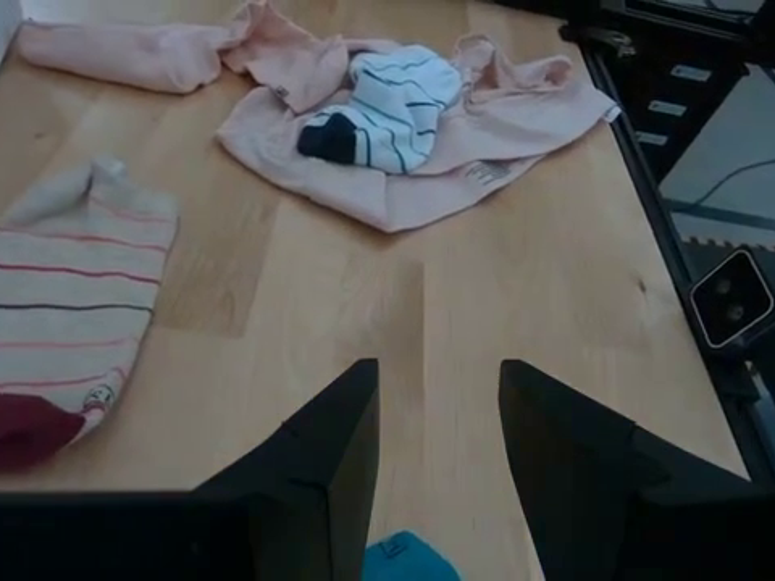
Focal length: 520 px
Quick one, camera's view: which side of the striped sock @ <20, 381> is closer to the gripper, left or right? Right
Sweeping sideways from the photo's centre, which direction gets you to the edge without ever passing the striped sock @ <20, 381>, left or right? Right
